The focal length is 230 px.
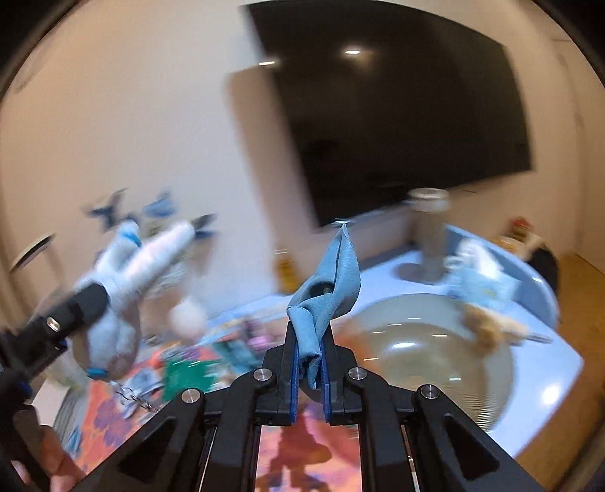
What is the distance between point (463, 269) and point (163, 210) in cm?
62.0

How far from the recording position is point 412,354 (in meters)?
0.328

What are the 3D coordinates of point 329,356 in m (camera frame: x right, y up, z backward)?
(0.010, -0.035, -0.089)

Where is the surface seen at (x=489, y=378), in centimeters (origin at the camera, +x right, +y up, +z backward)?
(25.4, -15.2, -22.1)

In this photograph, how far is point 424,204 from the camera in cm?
39.6

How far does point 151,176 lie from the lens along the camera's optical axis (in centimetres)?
42.9

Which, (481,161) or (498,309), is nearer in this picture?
(498,309)

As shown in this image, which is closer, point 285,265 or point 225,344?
point 225,344

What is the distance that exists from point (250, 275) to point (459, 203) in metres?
0.712

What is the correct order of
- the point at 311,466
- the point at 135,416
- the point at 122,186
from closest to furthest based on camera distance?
the point at 311,466 < the point at 135,416 < the point at 122,186

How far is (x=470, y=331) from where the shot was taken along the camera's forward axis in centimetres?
30.6

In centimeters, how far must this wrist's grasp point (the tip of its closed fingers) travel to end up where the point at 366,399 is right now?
6.9

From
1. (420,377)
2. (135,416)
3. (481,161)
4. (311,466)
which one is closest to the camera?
(311,466)

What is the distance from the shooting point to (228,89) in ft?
1.274

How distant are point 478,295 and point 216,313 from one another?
63.3 centimetres

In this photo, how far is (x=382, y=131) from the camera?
41.4cm

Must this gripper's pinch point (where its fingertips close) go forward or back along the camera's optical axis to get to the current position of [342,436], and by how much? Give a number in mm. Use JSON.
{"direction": "forward", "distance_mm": 123}

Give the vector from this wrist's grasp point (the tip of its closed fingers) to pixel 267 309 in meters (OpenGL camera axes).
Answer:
(-0.095, -0.065, -0.436)

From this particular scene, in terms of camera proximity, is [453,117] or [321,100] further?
[453,117]

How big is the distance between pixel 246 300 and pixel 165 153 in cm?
43.5

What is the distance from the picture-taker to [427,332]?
344 mm

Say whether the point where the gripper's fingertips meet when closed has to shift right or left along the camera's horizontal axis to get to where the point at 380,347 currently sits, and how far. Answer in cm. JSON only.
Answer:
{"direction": "right", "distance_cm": 12.0}

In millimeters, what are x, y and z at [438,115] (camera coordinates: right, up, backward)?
(328, 376, -414)

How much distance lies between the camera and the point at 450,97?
0.394m

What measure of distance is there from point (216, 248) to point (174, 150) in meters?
0.264

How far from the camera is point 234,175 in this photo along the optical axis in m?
0.481

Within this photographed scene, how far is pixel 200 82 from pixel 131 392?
707 mm
